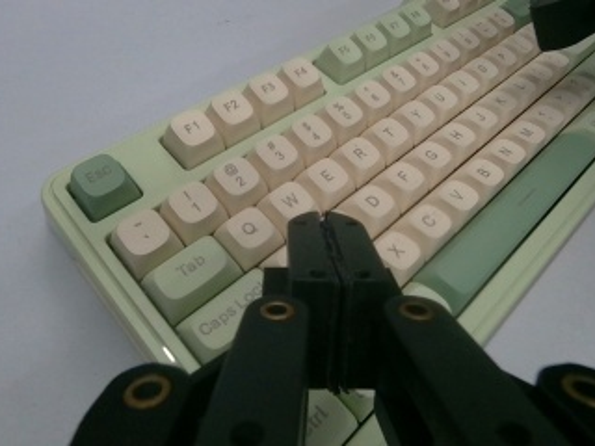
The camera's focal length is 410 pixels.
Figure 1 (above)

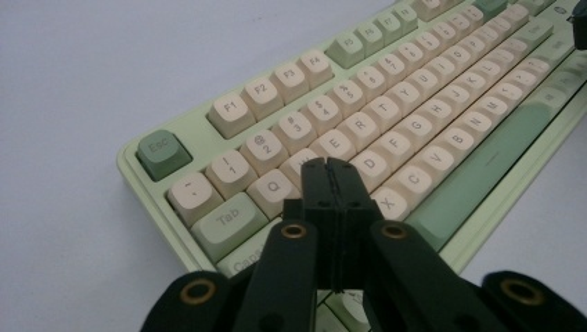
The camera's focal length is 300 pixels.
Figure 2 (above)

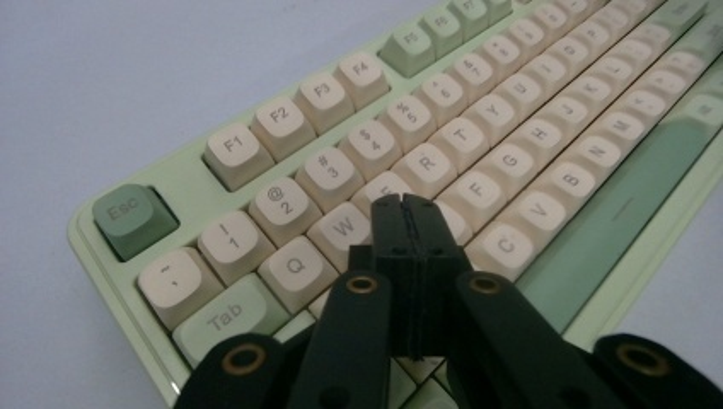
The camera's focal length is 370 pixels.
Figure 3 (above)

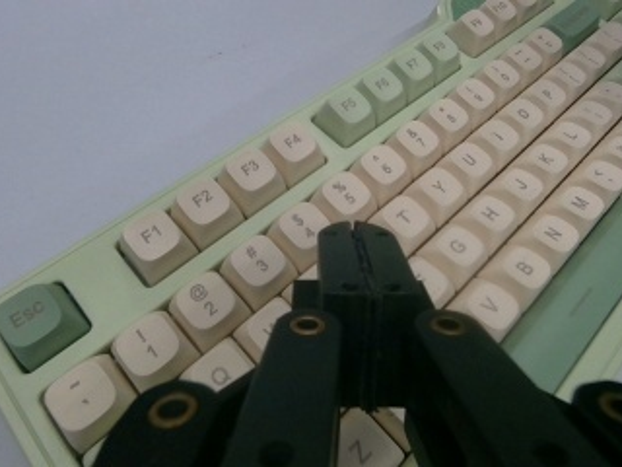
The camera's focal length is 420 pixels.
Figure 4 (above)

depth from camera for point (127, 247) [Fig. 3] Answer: Approx. 4.3 inches.
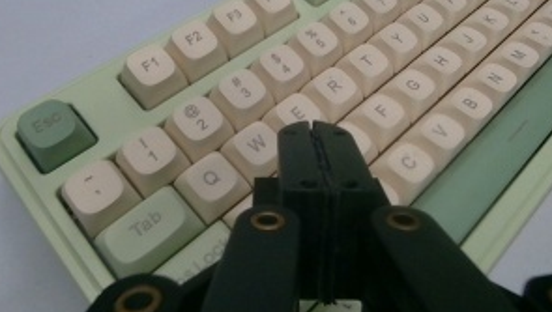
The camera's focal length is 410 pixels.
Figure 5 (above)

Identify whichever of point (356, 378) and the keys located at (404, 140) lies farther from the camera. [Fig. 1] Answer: The keys located at (404, 140).
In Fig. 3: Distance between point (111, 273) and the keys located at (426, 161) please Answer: Approx. 4.1 inches.
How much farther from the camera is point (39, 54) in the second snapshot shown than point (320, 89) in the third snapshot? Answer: 3.4 inches.
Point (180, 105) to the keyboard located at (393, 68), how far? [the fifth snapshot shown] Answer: Approx. 3.3 inches.
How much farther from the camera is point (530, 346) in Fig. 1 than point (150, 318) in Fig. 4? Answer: 1.6 inches.
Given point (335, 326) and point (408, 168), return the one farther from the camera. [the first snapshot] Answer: Point (408, 168).
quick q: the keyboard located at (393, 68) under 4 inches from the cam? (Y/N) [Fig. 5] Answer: N.
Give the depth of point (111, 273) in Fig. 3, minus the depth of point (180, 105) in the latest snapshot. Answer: -1.3 inches.
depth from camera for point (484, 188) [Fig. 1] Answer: Approx. 6.3 inches.
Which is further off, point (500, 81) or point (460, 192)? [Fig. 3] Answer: Point (500, 81).
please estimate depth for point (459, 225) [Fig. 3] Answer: Approx. 4.6 inches.
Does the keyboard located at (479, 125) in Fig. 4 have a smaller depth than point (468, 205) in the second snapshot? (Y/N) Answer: N.
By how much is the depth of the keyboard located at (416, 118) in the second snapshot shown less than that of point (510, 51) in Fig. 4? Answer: 1.1 inches.
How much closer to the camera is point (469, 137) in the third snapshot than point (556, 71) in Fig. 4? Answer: 2.0 inches.
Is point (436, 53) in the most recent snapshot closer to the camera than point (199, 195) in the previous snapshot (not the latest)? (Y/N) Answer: N.
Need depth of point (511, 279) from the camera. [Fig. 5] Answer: Approx. 5.8 inches.
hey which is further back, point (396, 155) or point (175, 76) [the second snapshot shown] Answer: Point (175, 76).
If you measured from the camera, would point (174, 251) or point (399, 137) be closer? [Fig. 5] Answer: Point (174, 251).
